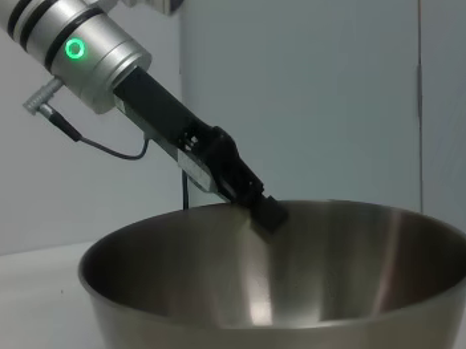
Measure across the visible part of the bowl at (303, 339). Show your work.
Real size ≈ 17.5 cm
Opposite edges: (101, 328), (457, 328)
Size in pixels = 457 - 101 = 356 px
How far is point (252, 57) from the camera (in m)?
0.909
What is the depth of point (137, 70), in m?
0.532
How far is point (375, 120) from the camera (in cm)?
77.7
